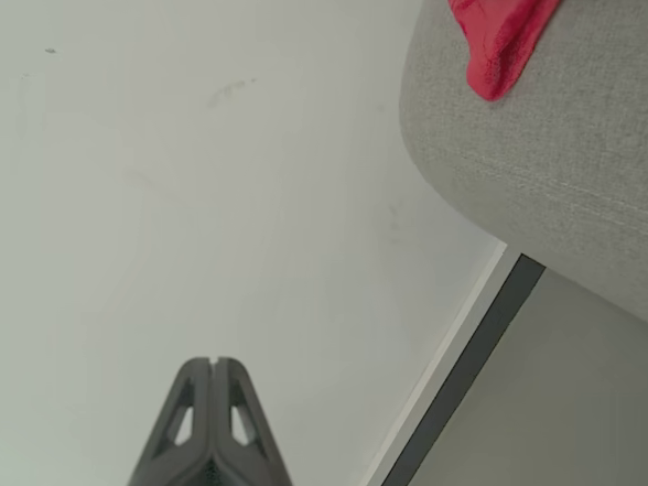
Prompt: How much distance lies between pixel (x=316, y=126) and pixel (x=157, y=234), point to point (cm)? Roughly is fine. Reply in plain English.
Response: They're about 20 cm apart.

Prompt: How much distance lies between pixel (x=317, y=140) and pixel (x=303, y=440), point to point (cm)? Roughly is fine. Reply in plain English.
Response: They're about 38 cm apart.

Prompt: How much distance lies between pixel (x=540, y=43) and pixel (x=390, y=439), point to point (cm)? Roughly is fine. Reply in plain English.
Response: They're about 56 cm apart.

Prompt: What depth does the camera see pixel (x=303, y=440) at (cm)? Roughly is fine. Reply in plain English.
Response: I'd estimate 69 cm.

